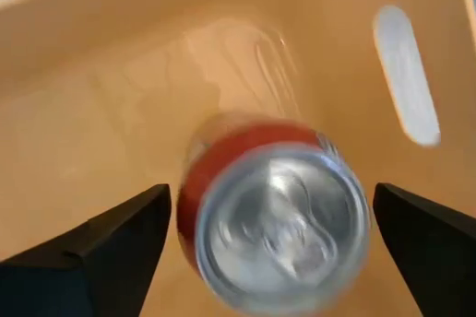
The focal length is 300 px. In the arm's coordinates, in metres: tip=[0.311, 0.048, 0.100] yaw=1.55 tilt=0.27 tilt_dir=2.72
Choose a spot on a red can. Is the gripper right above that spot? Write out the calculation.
Red can: at (271, 219)
Spot straight below the gripper: (278, 203)
Gap right in the picture: about -0.005 m
Gap up in the picture: about -0.001 m
Picture right, in the arm's axes = (cos(yaw), sin(yaw)) = (cos(1.55), sin(1.55)) = (0.021, 1.000)
Picture up, in the arm's axes = (-sin(yaw), cos(yaw)) = (-1.000, 0.021)
Move = gap right * picture right + gap up * picture up = -0.005 * (0.021, 1.000) + (-0.001) * (-1.000, 0.021) = (0.001, -0.005) m
Goal = tip + move = (0.311, 0.048) + (0.001, -0.005) = (0.312, 0.043) m
Distance to move = sqrt(0.001^2 + (-0.005)^2) = 0.005 m
Lined up (within 0.02 m)? 0.005 < 0.02, so yes
